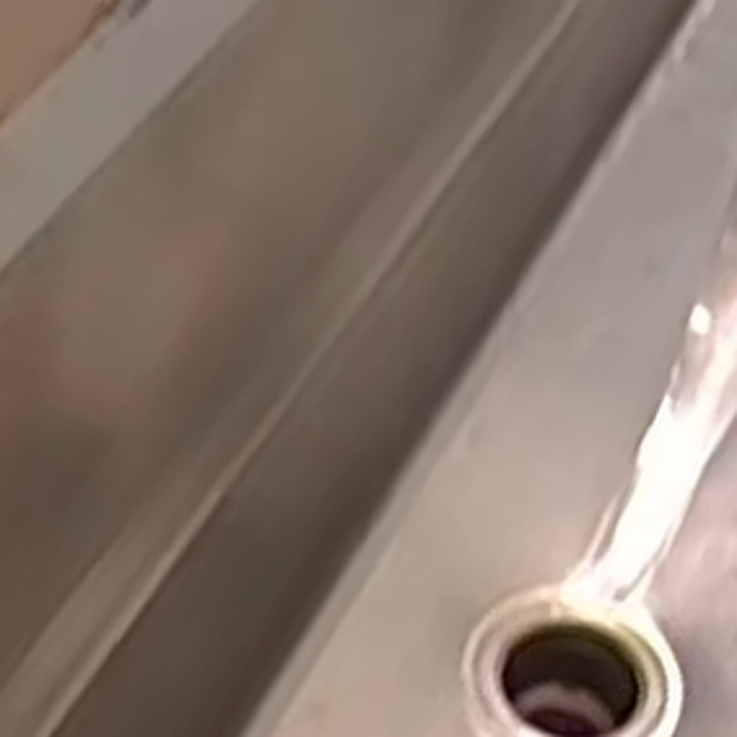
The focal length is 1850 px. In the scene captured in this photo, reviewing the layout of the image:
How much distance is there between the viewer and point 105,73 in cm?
74.4

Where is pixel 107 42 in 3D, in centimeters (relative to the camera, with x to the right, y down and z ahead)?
(-10.7, -13.4, 74.8)

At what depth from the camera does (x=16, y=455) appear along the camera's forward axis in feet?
3.526

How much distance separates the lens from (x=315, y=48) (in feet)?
3.658

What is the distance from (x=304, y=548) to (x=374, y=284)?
0.212m

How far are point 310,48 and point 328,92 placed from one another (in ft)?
0.170

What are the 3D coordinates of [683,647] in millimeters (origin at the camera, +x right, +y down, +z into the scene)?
(184, 162, 1134)

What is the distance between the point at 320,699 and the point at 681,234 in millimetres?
456

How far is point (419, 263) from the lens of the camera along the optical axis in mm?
1338

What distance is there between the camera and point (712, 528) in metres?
1.195

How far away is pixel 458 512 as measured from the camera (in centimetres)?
124.6

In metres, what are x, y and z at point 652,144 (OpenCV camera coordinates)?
(0.206, -0.164, 1.362)

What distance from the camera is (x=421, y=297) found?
1361 mm

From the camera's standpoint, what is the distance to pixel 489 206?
1323 mm

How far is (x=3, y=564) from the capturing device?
1.085m
